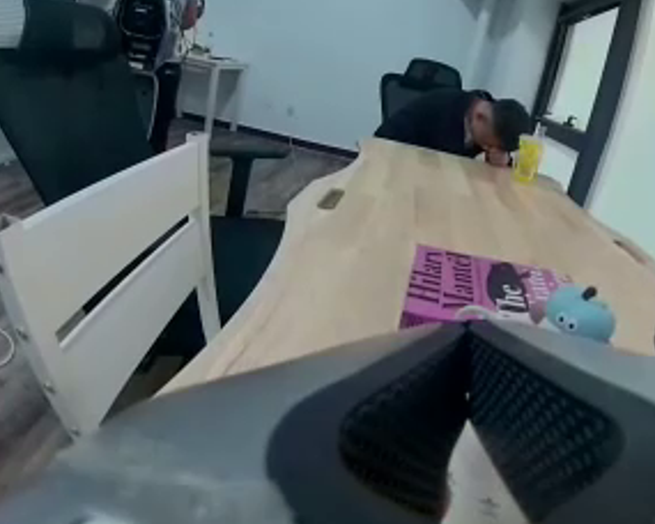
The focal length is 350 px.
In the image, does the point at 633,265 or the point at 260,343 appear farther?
the point at 633,265

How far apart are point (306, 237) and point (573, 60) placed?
2.02m

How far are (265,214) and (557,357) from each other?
2.20 meters

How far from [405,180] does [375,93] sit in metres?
2.60

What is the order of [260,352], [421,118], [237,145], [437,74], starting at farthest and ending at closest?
1. [437,74]
2. [421,118]
3. [237,145]
4. [260,352]

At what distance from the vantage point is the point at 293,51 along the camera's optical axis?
309.2cm

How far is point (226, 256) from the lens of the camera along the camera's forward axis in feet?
3.15

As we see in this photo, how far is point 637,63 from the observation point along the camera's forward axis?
0.89m

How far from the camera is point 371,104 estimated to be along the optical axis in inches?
122.65

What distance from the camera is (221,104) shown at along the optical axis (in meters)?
3.54

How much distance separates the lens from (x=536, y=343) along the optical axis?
0.285 feet

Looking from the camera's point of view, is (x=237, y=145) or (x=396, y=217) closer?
(x=396, y=217)

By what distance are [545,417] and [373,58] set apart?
345.0 centimetres

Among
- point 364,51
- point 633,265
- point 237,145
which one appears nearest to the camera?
point 633,265

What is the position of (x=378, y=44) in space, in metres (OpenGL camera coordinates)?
(0.375, 2.019, -2.837)

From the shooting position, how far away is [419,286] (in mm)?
419

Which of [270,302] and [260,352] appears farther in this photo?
[270,302]

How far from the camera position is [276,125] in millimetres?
3480

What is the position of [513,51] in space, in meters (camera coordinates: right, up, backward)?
(1.205, 1.384, -1.787)

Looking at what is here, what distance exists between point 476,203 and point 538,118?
5.434ft

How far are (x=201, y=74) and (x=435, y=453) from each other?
3806mm

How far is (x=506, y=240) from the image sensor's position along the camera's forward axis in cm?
61.5

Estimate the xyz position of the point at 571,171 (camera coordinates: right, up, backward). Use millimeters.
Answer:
(1244, 408, -1457)
